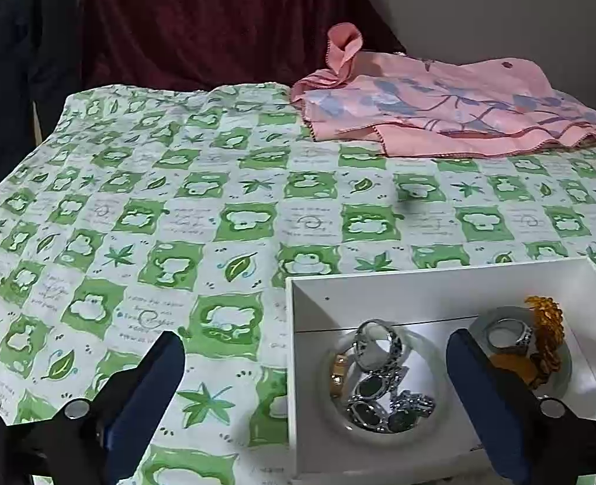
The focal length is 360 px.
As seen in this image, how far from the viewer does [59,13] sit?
50.9 centimetres

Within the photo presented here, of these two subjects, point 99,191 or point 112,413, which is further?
point 99,191

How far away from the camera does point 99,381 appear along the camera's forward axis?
0.17m

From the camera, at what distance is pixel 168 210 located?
28.4 centimetres

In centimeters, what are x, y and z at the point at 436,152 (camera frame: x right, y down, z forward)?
(13.7, -8.9, 32.9)

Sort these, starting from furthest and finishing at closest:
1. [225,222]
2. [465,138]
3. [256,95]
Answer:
[256,95], [465,138], [225,222]

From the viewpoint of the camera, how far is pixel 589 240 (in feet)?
0.78

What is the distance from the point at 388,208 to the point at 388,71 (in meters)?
0.39

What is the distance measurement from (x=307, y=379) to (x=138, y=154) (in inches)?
12.31

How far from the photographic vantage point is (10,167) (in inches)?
24.30

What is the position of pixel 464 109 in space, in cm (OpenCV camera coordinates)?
(20.6, -16.6, 39.2)

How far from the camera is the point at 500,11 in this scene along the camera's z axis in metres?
0.54

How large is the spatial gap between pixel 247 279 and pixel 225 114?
0.27 metres

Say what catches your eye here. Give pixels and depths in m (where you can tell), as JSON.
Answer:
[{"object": "silver ring", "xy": [508, 337]}, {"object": "white box", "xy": [438, 287], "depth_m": 0.176}, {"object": "gold ring", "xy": [337, 375]}, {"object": "pink cloth", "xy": [444, 112], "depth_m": 0.392}]

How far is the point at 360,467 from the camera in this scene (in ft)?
0.45

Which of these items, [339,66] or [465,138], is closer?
[465,138]

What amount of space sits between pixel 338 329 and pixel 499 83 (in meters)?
0.59

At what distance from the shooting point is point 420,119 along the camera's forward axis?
0.35 metres
